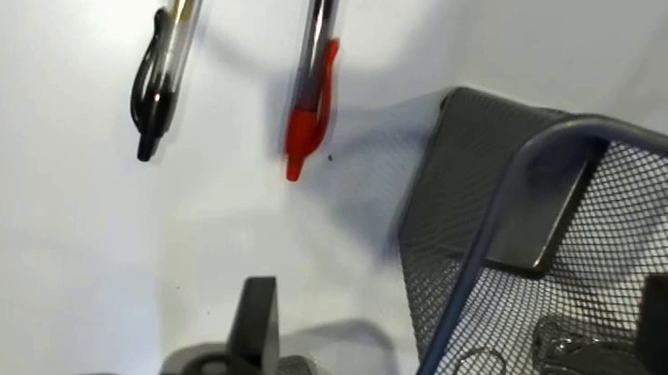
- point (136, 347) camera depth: 29.4cm
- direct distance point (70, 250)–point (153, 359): 6.2cm
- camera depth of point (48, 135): 25.9cm
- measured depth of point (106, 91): 25.6cm
